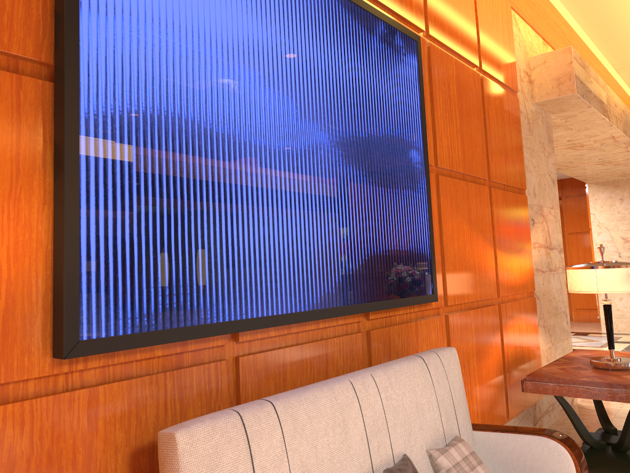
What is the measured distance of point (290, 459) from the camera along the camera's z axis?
157 cm

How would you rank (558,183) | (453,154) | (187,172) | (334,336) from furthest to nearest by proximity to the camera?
1. (558,183)
2. (453,154)
3. (334,336)
4. (187,172)

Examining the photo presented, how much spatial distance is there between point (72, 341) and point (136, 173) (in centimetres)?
48

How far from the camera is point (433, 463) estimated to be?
210cm

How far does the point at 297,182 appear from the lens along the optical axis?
6.84ft

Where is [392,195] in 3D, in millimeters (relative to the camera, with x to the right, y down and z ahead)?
(372, -92, 2624)

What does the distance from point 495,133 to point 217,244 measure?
2.82m

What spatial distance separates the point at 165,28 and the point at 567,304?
15.3 feet

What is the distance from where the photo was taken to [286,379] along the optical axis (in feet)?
6.58

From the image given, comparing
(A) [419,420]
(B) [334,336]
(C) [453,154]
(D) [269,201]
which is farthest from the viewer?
(C) [453,154]

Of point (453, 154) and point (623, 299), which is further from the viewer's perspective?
point (623, 299)

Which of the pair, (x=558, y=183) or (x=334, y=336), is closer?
(x=334, y=336)

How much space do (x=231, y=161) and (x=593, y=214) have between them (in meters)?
9.96

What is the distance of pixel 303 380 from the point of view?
6.82ft

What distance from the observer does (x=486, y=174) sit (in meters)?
3.74

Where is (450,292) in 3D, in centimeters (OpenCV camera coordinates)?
(77, 44, 312)

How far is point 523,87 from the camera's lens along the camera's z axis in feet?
15.5

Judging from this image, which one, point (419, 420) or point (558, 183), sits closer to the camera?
point (419, 420)

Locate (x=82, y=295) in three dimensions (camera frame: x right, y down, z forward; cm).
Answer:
(-59, 21, 138)

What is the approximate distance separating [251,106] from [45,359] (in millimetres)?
1043

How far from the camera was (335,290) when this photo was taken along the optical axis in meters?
2.20

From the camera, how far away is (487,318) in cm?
350

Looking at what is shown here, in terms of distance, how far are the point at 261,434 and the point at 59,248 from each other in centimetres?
74
